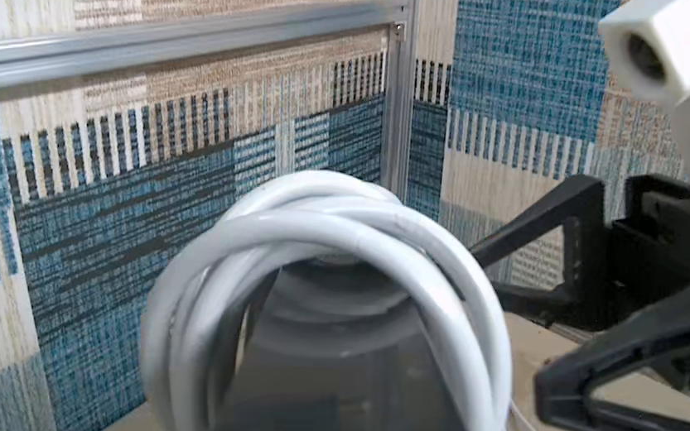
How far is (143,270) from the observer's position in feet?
2.005

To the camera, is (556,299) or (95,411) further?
(95,411)

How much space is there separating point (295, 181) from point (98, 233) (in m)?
0.483

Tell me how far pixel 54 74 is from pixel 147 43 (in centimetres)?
9.1

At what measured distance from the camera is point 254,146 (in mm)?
687

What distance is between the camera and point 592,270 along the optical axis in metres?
0.242

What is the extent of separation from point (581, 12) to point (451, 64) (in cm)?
19.3

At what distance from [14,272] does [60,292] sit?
5.2 cm

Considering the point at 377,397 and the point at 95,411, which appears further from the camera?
the point at 95,411

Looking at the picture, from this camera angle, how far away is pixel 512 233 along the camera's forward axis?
22.5 centimetres

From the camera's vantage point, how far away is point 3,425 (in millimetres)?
531

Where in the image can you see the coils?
[317,227]

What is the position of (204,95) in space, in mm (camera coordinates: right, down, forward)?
(-156, -126, 604)

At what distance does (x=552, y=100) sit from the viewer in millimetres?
727

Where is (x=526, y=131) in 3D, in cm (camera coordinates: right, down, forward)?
(24.9, -11.1, 76.4)

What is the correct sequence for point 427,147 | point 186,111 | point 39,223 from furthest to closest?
point 427,147, point 186,111, point 39,223

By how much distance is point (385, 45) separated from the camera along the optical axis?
2.747 feet

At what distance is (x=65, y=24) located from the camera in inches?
18.06
